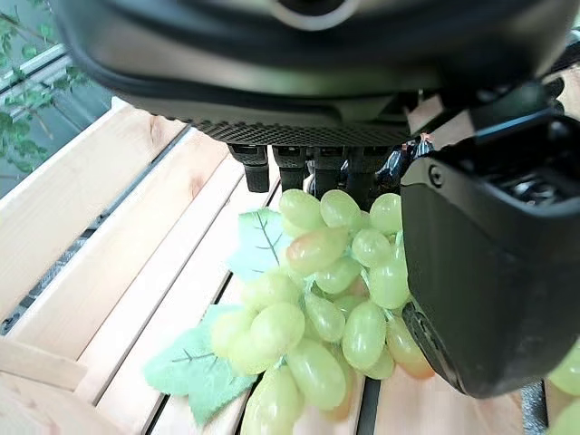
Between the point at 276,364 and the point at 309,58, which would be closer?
the point at 309,58

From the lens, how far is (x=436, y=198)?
0.066 metres

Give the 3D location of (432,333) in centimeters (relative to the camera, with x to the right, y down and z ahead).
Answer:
(4.2, 3.5, 8.9)

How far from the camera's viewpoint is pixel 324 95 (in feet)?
0.172

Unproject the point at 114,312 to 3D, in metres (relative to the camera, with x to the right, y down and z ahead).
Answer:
(-0.177, 0.080, 0.256)

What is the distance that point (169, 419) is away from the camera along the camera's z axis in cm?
17.5

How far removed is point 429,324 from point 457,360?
1.2 centimetres

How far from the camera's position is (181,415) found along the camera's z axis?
0.572 ft

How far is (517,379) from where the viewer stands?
2.76 inches

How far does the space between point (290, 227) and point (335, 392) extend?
0.282 feet

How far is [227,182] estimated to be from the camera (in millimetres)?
333

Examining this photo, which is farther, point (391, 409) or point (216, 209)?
point (216, 209)

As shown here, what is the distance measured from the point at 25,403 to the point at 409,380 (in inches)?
8.18

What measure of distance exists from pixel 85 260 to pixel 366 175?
10.29 inches

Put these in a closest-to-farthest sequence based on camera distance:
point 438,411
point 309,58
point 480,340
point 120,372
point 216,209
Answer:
1. point 309,58
2. point 480,340
3. point 438,411
4. point 120,372
5. point 216,209

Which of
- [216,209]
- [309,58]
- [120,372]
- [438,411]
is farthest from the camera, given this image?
[216,209]

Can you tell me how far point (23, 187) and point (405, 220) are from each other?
0.300 metres

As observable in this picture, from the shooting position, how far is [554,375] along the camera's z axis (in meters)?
0.110

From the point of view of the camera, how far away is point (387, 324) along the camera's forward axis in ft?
0.442

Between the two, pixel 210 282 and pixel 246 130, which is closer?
pixel 246 130

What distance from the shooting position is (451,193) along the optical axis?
2.37 inches

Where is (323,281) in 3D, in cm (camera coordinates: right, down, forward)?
(1.0, 2.8, 14.2)

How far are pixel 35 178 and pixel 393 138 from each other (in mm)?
295
